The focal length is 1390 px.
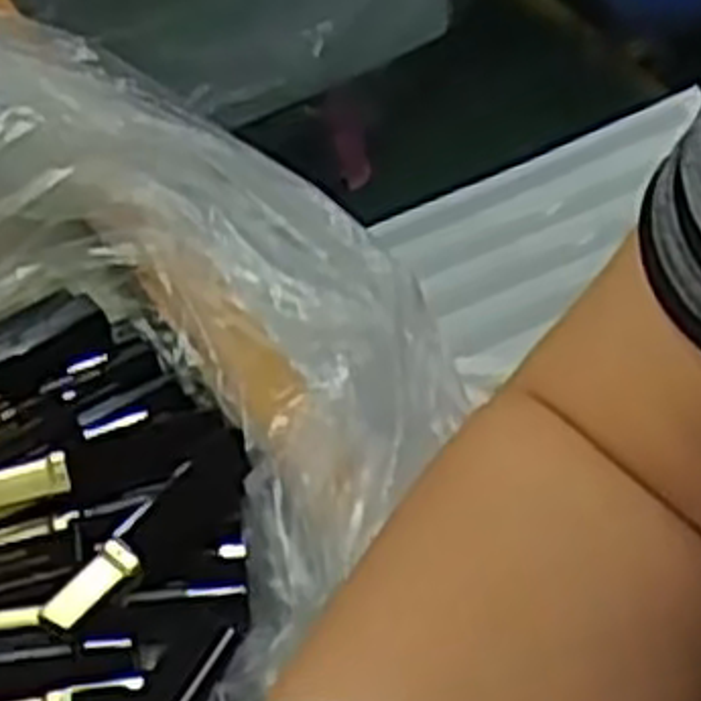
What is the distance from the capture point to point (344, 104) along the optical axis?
1.466 m

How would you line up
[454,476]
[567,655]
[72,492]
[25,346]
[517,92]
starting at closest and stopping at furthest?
[567,655] → [454,476] → [72,492] → [25,346] → [517,92]

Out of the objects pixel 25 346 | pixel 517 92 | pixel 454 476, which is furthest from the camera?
pixel 517 92

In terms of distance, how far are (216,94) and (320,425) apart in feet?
3.168

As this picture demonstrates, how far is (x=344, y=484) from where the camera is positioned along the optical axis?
1.403 ft

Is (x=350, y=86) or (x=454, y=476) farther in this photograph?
(x=350, y=86)

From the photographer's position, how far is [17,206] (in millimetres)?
501

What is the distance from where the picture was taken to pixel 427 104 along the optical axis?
1.561m

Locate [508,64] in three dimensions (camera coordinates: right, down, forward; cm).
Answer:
(18.7, -33.7, 163.3)

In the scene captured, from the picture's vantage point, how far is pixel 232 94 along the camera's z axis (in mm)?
1373

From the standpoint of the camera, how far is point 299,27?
4.382ft

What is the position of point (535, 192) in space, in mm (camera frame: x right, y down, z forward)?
(110, -95, 834)

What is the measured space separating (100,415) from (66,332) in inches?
1.57

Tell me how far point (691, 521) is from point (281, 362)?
0.488 ft

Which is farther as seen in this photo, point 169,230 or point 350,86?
point 350,86

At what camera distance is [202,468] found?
1.463ft

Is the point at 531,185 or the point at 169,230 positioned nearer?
the point at 169,230

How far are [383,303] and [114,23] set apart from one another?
0.819m

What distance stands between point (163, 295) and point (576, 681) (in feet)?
0.736

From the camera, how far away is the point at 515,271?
793 mm

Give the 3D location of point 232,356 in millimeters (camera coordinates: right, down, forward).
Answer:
(-39, 2, 460)

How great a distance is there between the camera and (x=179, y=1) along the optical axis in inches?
48.07

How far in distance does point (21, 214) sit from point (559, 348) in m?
0.217
